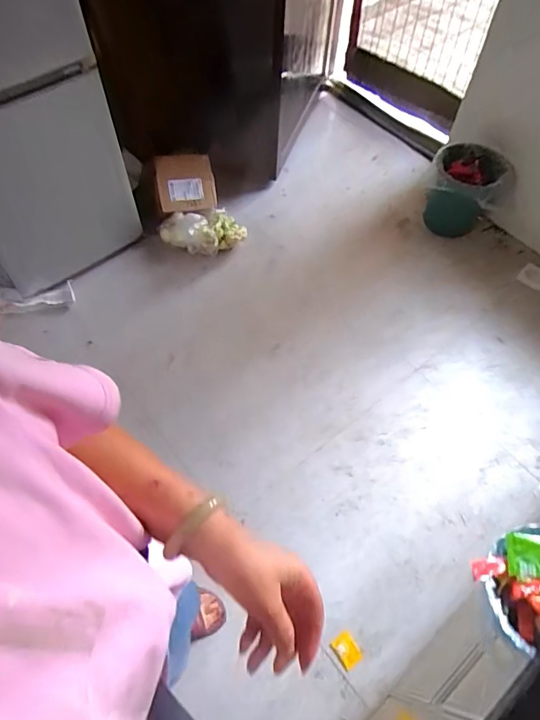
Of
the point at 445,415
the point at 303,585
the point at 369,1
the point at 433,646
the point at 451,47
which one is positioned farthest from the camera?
the point at 369,1

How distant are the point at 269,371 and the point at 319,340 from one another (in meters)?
0.214

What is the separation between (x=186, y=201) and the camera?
1929mm

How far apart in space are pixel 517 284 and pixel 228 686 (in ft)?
5.441

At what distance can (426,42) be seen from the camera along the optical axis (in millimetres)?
2105

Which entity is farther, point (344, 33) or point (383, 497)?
point (344, 33)

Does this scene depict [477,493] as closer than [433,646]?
No

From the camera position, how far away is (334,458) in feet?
4.933

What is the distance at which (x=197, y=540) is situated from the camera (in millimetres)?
401

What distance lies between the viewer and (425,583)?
1316 millimetres

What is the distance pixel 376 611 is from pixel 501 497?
0.502 metres

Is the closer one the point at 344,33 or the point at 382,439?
the point at 382,439

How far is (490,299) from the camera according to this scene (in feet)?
5.933

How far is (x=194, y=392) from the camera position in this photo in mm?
1666

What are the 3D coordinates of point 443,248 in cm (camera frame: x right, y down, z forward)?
(70.0, -45.2, 195.1)

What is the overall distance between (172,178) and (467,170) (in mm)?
1134

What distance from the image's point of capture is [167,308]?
1.823m

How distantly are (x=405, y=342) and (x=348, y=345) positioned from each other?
0.675ft

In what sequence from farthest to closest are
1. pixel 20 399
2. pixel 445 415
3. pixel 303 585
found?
1. pixel 445 415
2. pixel 303 585
3. pixel 20 399

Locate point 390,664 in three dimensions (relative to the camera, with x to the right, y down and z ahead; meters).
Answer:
(0.304, 0.766, 1.215)

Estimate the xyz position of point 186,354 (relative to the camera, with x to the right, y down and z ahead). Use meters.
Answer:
(-0.301, -0.019, 1.751)

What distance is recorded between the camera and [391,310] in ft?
5.886

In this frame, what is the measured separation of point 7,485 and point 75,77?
57.37 inches
